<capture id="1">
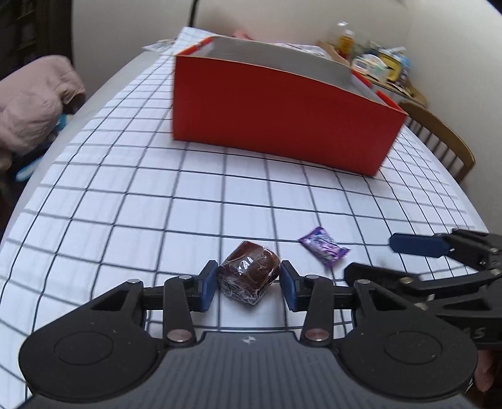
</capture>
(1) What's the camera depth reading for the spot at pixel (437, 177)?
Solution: roughly 37.3 centimetres
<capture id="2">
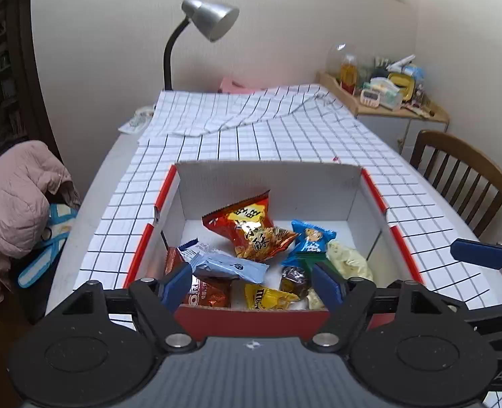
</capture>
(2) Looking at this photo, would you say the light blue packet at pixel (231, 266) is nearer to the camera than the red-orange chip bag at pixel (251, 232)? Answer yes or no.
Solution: yes
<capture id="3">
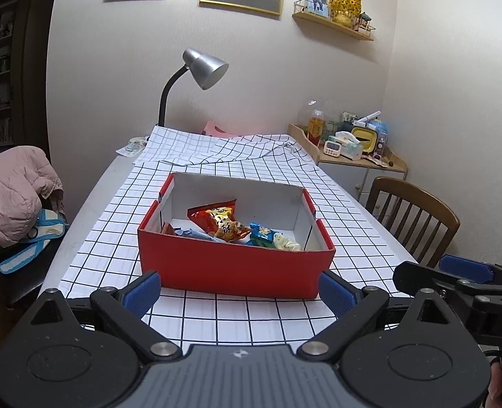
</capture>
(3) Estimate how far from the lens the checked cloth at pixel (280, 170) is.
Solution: roughly 92.4 centimetres
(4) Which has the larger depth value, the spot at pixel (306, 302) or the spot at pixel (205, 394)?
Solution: the spot at pixel (306, 302)
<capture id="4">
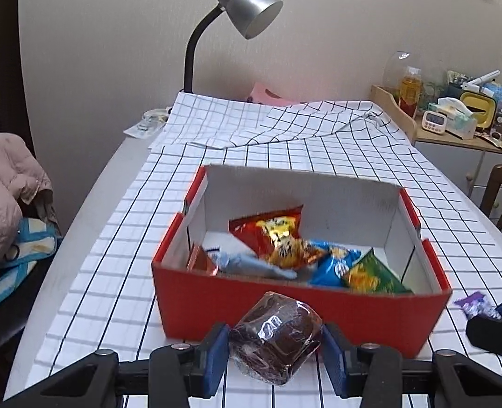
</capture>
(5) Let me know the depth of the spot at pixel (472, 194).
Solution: roughly 103.4 centimetres
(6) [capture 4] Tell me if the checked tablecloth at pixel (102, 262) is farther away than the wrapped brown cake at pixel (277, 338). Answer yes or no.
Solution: yes
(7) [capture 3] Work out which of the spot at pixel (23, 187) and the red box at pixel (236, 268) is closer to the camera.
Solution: the red box at pixel (236, 268)
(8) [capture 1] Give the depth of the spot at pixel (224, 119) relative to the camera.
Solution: roughly 25.1 centimetres
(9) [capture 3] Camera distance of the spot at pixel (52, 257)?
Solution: roughly 72.6 centimetres
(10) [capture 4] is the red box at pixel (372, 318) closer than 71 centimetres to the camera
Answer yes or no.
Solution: yes
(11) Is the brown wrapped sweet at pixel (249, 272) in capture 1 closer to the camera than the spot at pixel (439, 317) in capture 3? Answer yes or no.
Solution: no
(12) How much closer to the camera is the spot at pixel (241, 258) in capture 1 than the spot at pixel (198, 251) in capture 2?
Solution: 17.7 centimetres
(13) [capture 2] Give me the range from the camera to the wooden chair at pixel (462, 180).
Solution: roughly 73.5 centimetres
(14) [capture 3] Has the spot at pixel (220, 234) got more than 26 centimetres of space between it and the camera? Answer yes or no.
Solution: yes
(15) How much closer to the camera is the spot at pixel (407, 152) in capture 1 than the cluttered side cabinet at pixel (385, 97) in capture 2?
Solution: 43.1 centimetres
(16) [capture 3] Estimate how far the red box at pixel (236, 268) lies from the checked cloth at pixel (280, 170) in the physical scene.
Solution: roughly 62.3 centimetres
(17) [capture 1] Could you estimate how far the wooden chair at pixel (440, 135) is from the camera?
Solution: roughly 75.3 centimetres
